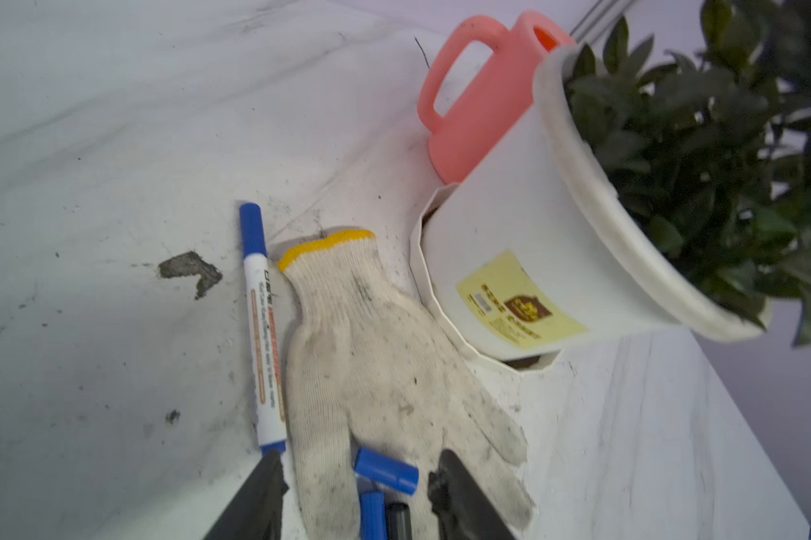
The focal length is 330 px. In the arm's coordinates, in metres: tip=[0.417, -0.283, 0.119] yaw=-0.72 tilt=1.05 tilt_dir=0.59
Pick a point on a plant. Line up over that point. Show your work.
Plant: pixel (711, 149)
Where the gripper would land: (286, 479)
Gap right in the image ≈ 0.119 m
Gap up in the image ≈ 0.103 m
Image right, in the arm's axes = (cos(yaw), sin(yaw)) = (cos(-0.72), sin(-0.72)) = (0.752, -0.659)
Image up, in the arm's axes = (-sin(yaw), cos(yaw)) = (0.659, 0.752)
Move = gap right * image right + gap up * image up = 0.119 * (0.752, -0.659) + 0.103 * (0.659, 0.752) = (0.157, -0.001) m
New position = tip + move = (0.417, -0.283) + (0.157, -0.001) = (0.574, -0.284) m
Distance to move = sqrt(0.157^2 + (-0.001)^2) = 0.157 m
Already lined up (within 0.02 m)? 0.157 >= 0.02, so no
